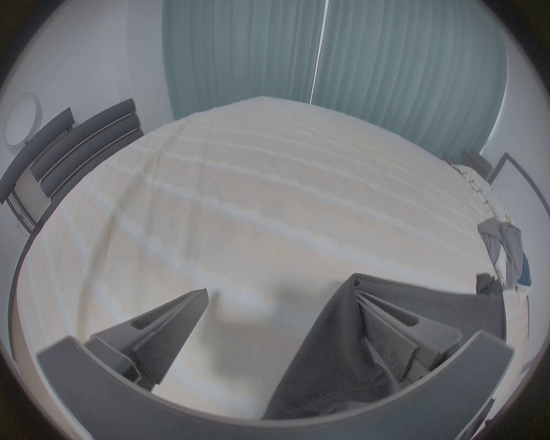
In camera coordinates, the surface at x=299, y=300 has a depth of 11.2 centimeters.
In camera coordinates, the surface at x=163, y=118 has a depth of 136.9 centimeters.
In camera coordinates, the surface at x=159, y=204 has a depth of 16.0 centimeters.
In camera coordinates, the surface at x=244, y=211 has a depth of 16.7 centimeters.
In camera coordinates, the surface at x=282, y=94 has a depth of 100.5 centimeters.
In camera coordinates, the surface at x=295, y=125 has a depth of 39.8 centimeters.
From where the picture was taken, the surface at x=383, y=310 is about 5.8 centimeters away.
